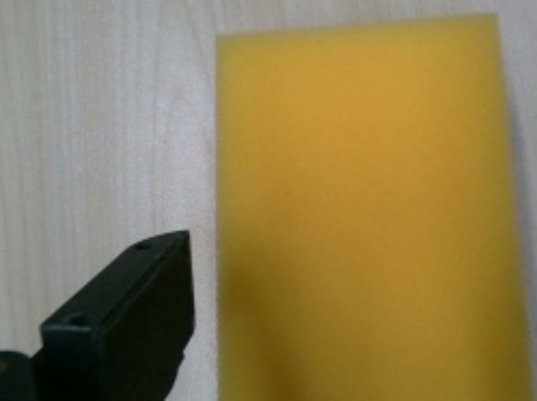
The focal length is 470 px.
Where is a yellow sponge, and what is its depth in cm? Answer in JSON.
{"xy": [376, 389], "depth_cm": 10.2}
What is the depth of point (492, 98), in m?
0.108
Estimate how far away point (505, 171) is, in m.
0.106
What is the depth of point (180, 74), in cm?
15.3
